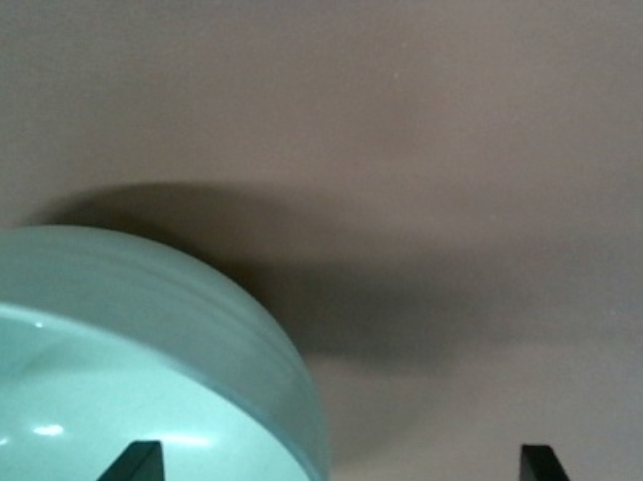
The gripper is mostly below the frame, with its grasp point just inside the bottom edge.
Q: Gripper needs to go left or right to reach the bowl seen at (97, 409)? Reply in plain English.
A: Relative to the gripper, the bowl seen at (97, 409) is on the left.
Q: Forward distance along the tool axis, fingertips to the bowl seen at (97, 409)? Reply in plain English.
A: Projected onto the approach axis, the distance from the fingertips to the bowl seen at (97, 409) comes to 4.2 cm.
